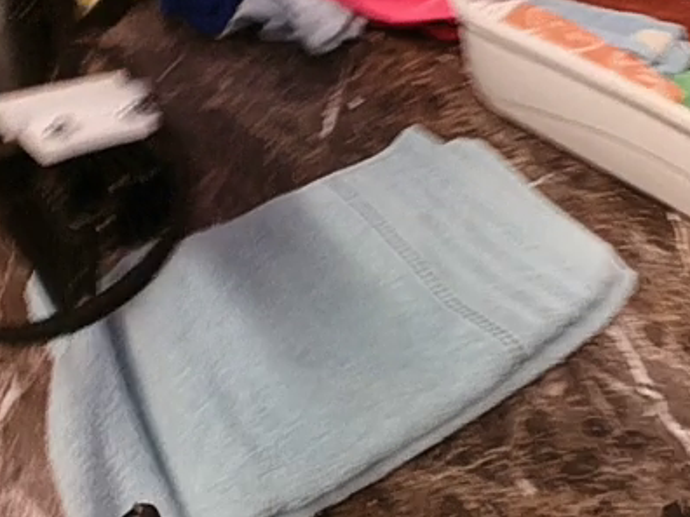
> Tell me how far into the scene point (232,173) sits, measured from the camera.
35.9 centimeters
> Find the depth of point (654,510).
21.9 centimeters
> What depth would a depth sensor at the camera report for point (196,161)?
36.6 centimeters
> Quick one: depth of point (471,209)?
30.9 centimeters
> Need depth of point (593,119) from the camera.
32.0 centimeters
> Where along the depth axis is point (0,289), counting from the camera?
30.4 centimeters
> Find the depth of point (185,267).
29.6 centimeters
